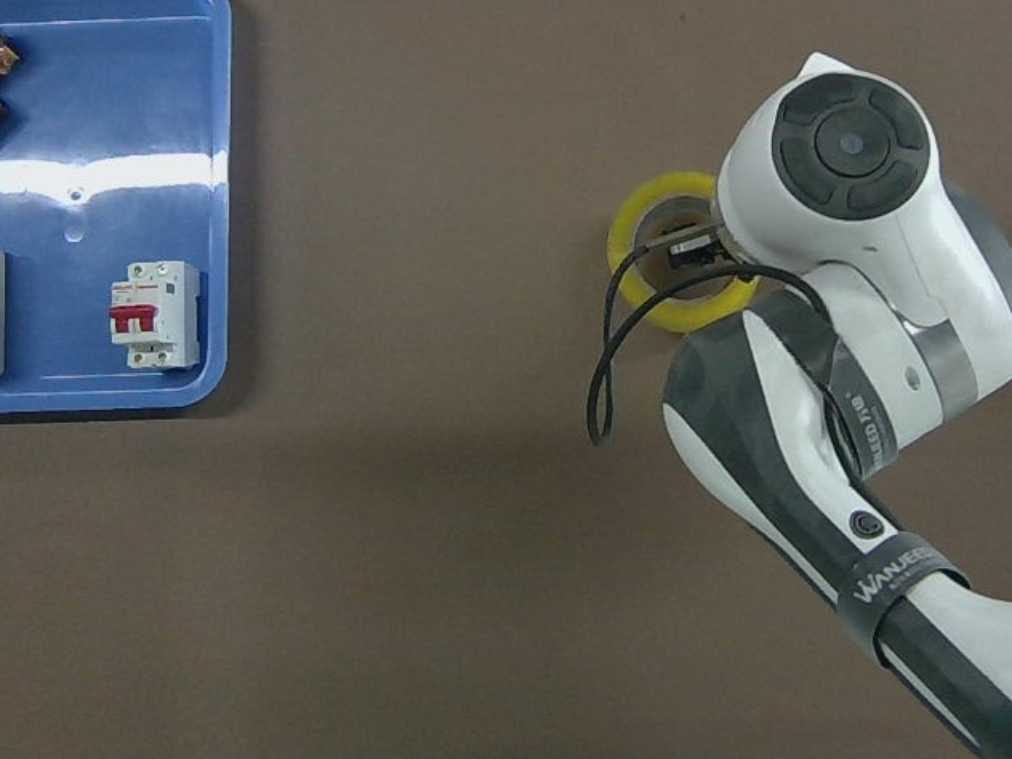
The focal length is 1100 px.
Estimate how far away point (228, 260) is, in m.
0.847
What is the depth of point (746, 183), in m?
0.511
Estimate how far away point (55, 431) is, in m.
0.841
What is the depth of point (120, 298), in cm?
78.2
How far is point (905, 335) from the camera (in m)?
0.499
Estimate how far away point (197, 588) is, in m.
0.819
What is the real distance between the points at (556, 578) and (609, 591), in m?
0.042
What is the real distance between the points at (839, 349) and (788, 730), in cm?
45.3
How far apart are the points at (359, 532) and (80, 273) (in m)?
0.295
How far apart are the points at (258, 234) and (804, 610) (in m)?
0.511
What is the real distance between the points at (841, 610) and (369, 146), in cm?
58.2
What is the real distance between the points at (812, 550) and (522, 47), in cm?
54.1
